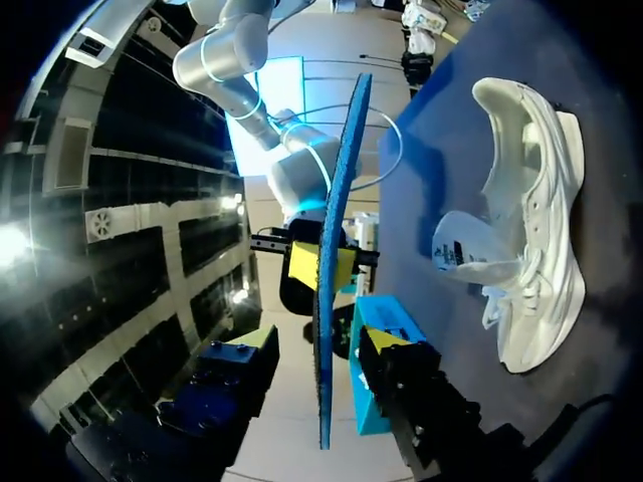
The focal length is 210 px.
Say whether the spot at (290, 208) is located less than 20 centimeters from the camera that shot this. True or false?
false
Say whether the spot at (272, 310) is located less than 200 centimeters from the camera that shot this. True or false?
false
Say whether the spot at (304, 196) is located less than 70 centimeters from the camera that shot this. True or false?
true
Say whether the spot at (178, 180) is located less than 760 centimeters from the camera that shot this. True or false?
true
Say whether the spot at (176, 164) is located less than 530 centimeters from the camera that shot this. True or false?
true
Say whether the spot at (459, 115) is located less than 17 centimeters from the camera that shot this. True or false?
false
